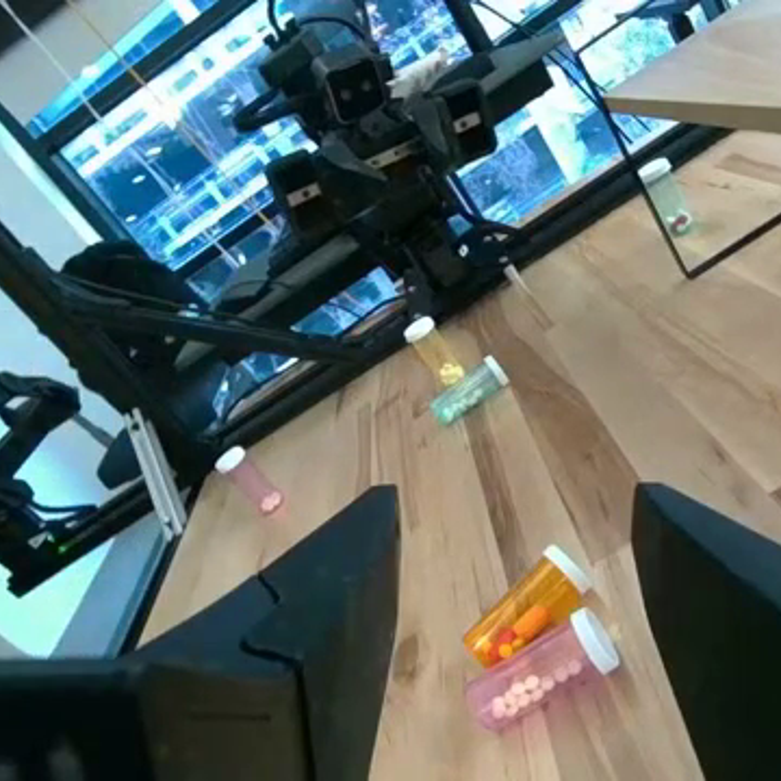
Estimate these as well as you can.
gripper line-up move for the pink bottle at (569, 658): 4 cm to the right; 16 cm down.
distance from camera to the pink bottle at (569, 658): 30 cm.
